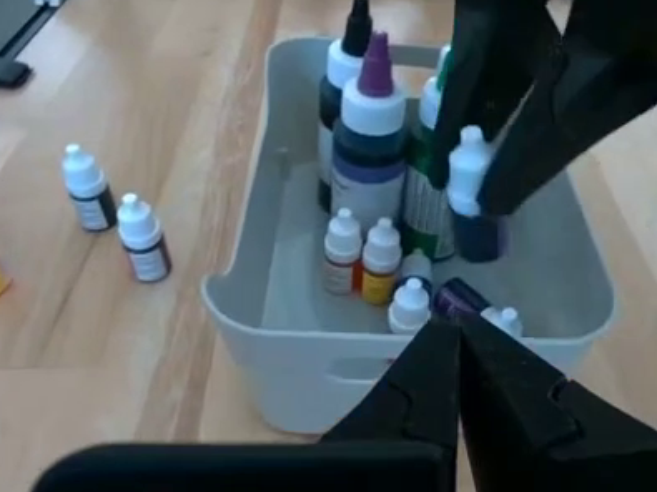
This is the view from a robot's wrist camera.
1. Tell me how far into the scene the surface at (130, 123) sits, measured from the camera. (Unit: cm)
It's roughly 37.3 cm from the lens.
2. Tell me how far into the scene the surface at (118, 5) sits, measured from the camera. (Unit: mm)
493 mm, roughly.
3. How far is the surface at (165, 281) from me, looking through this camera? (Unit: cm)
The depth is 28.0 cm.
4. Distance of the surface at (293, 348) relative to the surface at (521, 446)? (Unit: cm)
About 11.0 cm, straight-line.
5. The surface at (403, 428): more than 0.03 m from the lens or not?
yes
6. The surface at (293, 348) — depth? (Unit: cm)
Maybe 16.8 cm.
